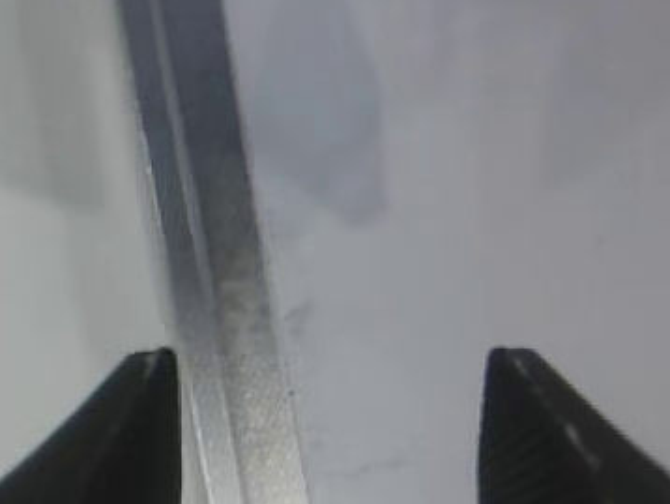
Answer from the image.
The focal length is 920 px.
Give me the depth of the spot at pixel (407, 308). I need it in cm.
approximately 18.1 cm

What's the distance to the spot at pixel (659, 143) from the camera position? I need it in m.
approximately 0.186 m

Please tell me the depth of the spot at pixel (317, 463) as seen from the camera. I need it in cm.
approximately 18.3 cm

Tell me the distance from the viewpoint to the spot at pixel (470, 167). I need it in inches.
approximately 7.0 in

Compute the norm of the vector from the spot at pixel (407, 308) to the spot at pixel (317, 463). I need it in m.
approximately 0.035 m

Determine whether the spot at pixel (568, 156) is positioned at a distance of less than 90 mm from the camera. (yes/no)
no

